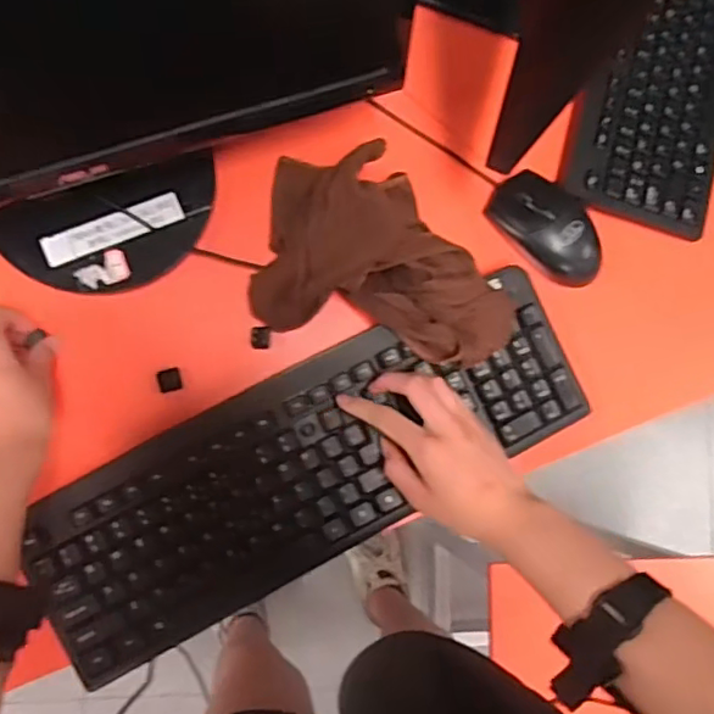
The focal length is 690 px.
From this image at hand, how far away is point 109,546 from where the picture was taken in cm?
49.6

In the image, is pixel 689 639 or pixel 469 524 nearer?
pixel 689 639

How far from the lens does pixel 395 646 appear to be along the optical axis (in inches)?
26.34

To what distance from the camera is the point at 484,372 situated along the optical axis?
0.55m

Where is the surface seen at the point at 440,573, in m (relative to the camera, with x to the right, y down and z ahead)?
(0.159, 0.413, 1.316)

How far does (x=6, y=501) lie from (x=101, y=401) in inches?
5.40

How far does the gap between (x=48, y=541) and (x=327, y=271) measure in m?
0.28

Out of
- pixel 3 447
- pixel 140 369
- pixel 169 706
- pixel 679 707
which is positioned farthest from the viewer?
pixel 169 706

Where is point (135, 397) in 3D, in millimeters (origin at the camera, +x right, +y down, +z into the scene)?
(-168, 31, 523)

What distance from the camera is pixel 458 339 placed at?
0.52 m

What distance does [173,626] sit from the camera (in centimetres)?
50.8

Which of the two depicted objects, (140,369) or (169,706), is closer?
(140,369)

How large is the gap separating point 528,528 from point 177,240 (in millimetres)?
339

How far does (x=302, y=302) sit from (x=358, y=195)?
0.09 metres

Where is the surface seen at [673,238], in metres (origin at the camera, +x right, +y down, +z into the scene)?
(0.284, -0.107, 0.618)

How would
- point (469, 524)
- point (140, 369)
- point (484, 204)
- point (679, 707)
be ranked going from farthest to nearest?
point (484, 204) > point (140, 369) > point (469, 524) > point (679, 707)

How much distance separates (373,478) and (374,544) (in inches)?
29.60

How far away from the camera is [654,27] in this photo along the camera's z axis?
618 millimetres

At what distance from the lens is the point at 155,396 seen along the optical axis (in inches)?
20.79

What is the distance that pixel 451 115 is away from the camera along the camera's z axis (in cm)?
59.4

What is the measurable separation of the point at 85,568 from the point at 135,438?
0.10m

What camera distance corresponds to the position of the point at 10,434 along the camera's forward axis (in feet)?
1.36
